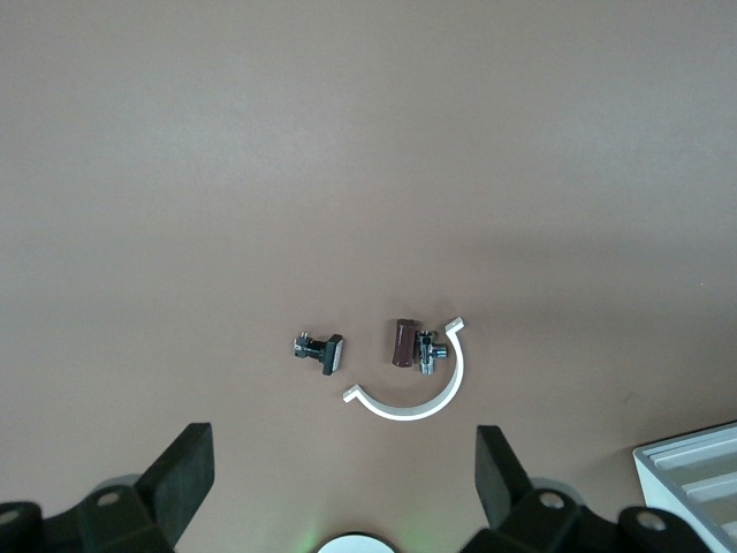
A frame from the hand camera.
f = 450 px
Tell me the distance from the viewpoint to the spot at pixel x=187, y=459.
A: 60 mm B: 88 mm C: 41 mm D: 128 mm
D
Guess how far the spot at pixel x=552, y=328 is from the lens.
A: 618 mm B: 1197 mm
A
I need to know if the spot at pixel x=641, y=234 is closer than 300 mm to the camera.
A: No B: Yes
A
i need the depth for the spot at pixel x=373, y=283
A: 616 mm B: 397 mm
A
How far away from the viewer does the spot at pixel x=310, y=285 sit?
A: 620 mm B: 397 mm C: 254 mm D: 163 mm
A
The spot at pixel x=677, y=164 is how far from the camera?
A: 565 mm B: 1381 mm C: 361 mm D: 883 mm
A
